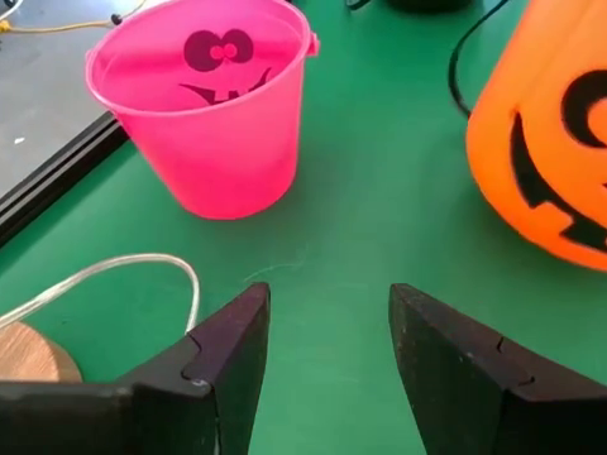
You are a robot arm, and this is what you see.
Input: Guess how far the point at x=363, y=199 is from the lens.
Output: 32.3 centimeters
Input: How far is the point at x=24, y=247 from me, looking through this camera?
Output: 31.8 centimeters
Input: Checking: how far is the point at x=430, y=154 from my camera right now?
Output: 34.6 centimeters
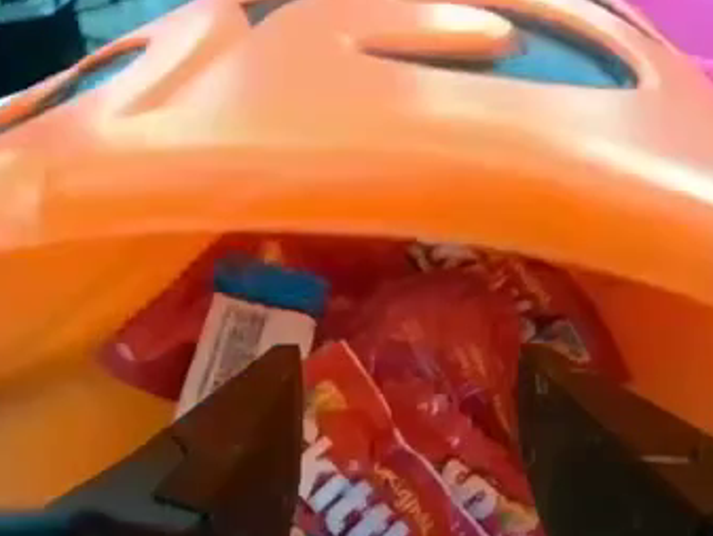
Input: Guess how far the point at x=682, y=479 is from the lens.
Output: 6.5 centimeters
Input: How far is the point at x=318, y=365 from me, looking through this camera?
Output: 13.0 centimeters
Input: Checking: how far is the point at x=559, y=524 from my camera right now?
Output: 9.4 centimeters
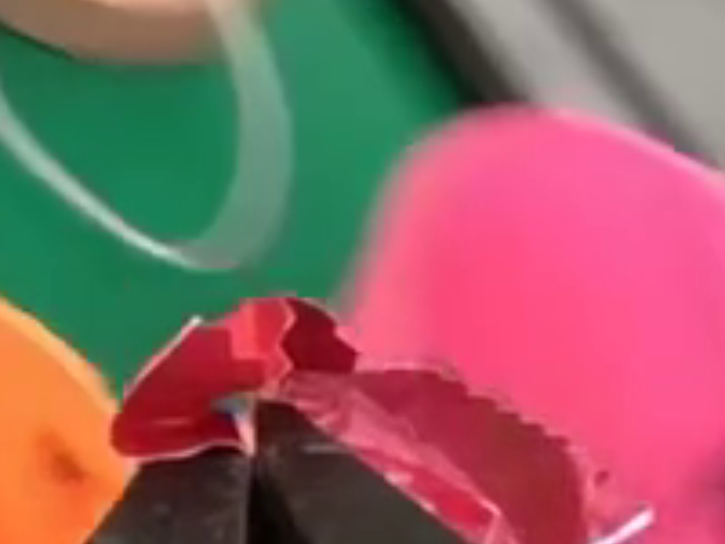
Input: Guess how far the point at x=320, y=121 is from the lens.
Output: 47.4 centimeters
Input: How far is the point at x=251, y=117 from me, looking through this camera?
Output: 45.7 centimeters
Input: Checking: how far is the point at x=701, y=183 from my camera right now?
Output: 36.5 centimeters
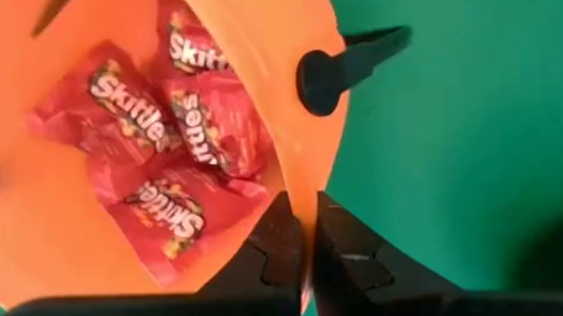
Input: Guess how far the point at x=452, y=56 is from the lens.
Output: 26.5 centimeters
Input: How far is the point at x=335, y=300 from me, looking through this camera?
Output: 7.6 centimeters
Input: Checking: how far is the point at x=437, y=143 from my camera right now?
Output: 28.8 centimeters
